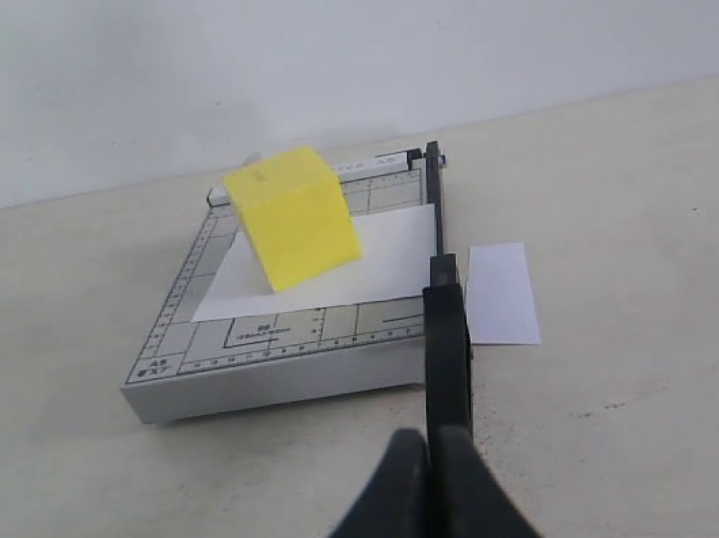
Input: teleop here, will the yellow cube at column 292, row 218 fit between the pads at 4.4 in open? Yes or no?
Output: yes
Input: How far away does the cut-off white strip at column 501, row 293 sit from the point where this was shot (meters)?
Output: 0.432 m
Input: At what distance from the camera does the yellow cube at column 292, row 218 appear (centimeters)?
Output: 39.5 cm
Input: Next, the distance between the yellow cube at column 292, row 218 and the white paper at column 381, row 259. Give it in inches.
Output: 2.4 in
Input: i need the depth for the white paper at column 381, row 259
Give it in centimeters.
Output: 42.2 cm
